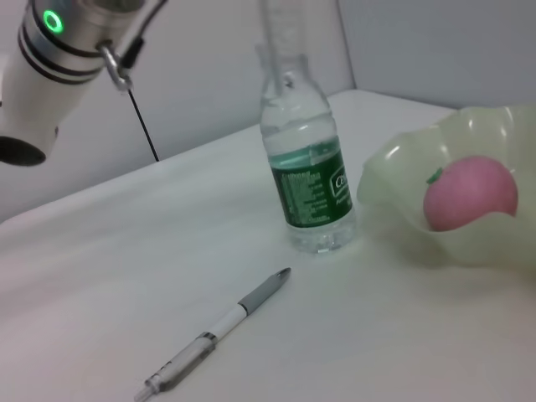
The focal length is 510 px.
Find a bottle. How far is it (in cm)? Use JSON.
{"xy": [298, 127], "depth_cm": 38.6}
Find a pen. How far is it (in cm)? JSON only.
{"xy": [176, 370], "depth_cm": 33.8}
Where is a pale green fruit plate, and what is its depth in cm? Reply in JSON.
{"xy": [499, 239], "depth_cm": 31.5}
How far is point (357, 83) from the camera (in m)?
0.866
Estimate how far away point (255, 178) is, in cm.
62.5
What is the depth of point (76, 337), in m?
0.416
